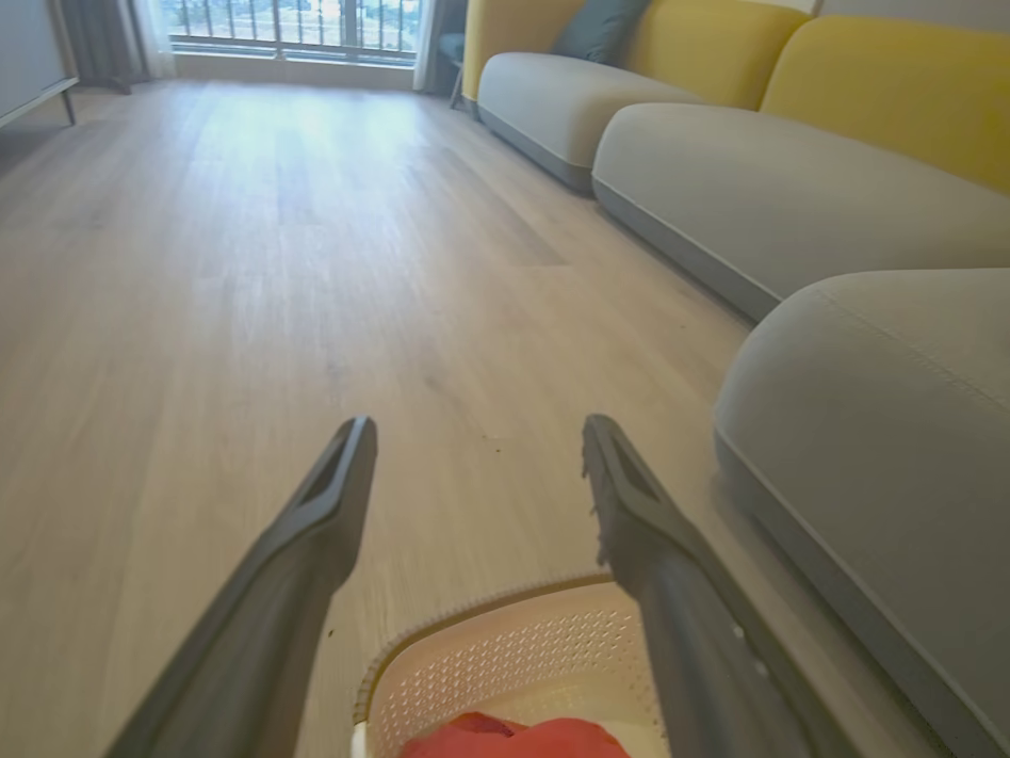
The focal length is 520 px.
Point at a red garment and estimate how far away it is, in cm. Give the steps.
Position in the image: (477, 742)
Edges: (412, 740), (615, 740)
Size in the image = 615 − 412 = 203 px
Real size ≈ 17.4 cm
Distance = focal length × real size / size in the image = 520 × 17.4 / 203 = 44.6 cm
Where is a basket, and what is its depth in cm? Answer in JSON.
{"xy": [528, 659], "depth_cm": 49.6}
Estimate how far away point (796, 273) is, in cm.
107.3
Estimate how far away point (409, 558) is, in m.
0.651
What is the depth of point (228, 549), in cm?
63.4
